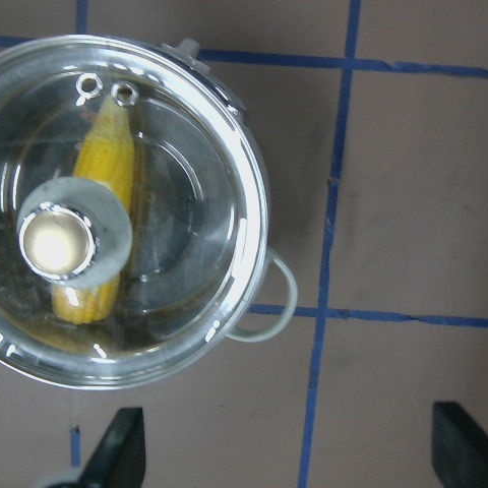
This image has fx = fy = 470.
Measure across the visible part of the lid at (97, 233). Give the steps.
Real size ≈ 24.7 cm
Endpoints: (45, 38), (138, 386)
Size in the image = √((138 - 45)² + (386 - 38)²) = 360 px
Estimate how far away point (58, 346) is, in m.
0.354
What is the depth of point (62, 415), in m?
0.502
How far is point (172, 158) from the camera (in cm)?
40.4
